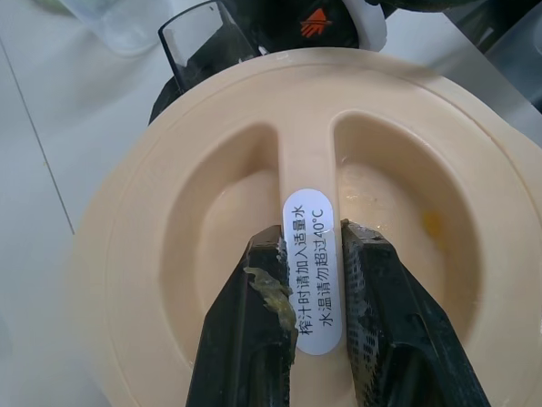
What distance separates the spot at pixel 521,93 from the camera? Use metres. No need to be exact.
0.28 metres.
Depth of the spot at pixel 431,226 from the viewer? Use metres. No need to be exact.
0.11 metres.
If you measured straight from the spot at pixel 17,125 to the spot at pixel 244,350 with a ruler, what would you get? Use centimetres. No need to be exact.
40 centimetres.
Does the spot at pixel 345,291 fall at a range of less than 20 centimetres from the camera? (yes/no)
Yes.
